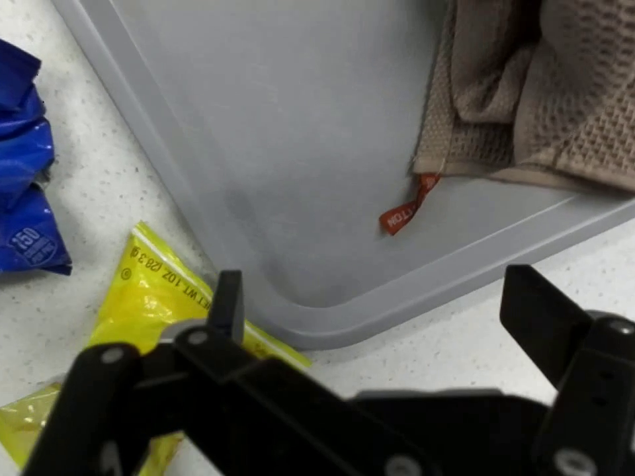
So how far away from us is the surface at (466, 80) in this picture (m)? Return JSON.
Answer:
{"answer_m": 0.248}
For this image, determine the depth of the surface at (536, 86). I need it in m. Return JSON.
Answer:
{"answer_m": 0.234}
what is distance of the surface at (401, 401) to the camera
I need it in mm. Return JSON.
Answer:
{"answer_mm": 93}
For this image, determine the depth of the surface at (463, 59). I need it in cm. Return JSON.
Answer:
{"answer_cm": 23.9}
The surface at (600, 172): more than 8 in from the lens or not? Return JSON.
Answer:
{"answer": true}
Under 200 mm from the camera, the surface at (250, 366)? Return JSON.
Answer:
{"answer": true}
